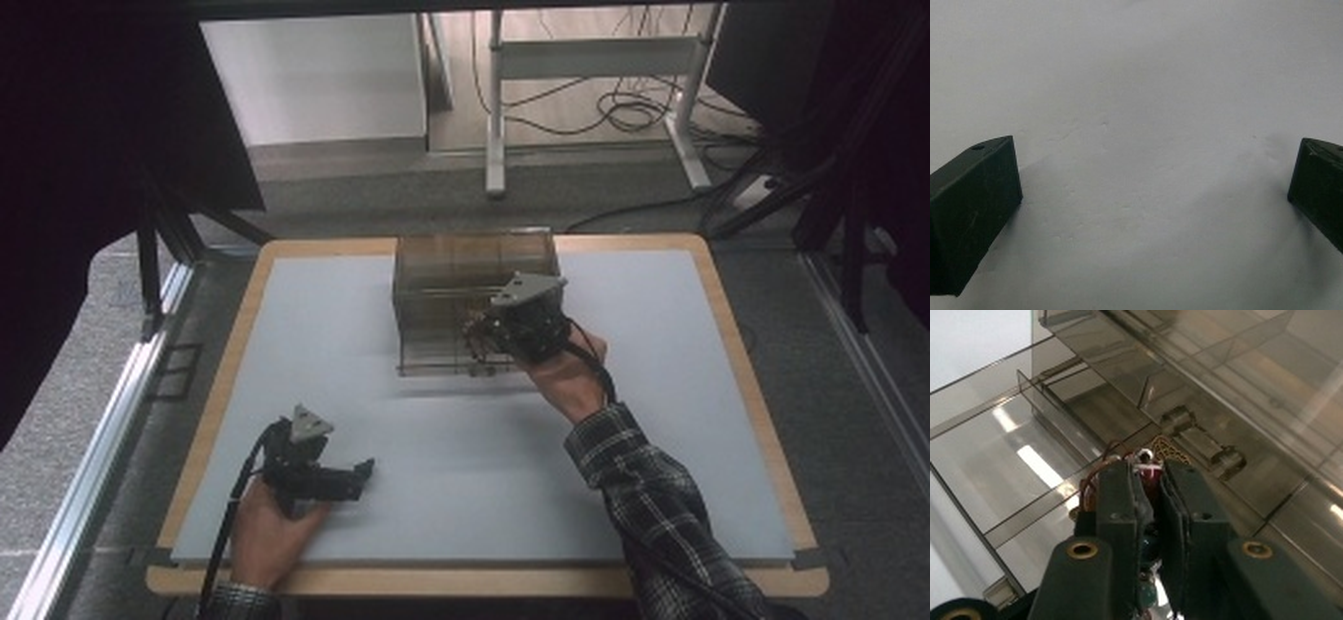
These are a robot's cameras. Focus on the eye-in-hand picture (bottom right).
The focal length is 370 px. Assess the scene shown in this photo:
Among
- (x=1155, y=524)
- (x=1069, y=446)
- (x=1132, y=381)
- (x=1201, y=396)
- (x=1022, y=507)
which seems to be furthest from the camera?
(x=1069, y=446)

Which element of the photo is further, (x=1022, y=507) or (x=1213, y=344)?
(x=1022, y=507)

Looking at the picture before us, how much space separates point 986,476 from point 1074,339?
9.7 centimetres

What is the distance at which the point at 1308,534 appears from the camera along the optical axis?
13.2 cm

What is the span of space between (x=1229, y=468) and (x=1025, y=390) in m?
0.13

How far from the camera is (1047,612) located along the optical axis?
0.180 ft

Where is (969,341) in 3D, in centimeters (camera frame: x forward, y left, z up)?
(28.4, 13.2, 9.8)

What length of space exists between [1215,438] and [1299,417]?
0.098 feet

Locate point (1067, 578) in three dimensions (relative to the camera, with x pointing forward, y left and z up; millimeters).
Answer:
(63, 12, -20)

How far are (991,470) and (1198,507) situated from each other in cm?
16.8

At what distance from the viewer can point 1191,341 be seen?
15.2cm

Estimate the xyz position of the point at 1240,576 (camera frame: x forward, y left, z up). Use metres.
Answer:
(0.065, -0.018, -0.019)

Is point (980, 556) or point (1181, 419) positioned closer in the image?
point (1181, 419)

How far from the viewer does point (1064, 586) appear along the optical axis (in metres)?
0.06

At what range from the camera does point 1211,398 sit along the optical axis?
0.13 meters

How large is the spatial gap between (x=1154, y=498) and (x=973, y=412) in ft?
0.44

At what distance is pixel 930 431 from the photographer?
0.591 feet

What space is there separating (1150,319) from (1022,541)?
12.8cm

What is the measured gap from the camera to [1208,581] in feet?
0.26

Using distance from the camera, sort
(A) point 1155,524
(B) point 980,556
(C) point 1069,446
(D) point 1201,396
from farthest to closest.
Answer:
(C) point 1069,446, (B) point 980,556, (D) point 1201,396, (A) point 1155,524

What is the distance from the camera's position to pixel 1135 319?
0.505 feet

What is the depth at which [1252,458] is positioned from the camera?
133 mm

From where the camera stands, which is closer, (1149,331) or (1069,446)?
(1149,331)
